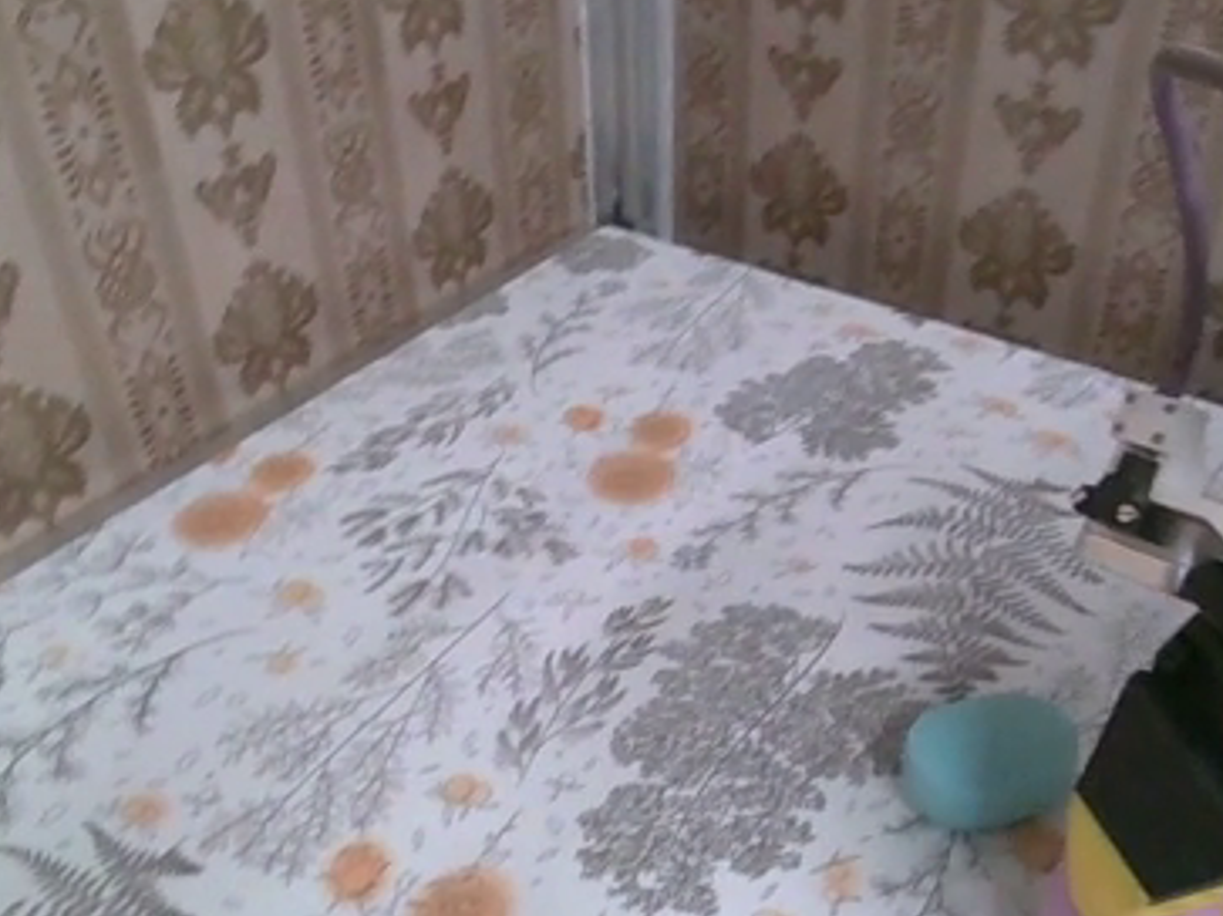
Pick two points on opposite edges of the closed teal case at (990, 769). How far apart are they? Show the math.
True span ≈ 4.6 cm
Edge pixels: (990, 695), (990, 830)
Span in pixels = 830 − 695 = 135 px
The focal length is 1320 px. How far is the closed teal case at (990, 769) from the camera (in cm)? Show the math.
Distance = focal length × true span ÷ span in pixels = 1320 × 4.6 ÷ 135 = 45.0 cm
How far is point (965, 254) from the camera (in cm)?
75.6
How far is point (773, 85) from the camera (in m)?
0.773
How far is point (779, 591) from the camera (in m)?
0.534
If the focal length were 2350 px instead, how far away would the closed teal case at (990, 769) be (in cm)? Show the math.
Distance = focal length × true span ÷ span in pixels = 2350 × 4.6 ÷ 135 = 80.1 cm
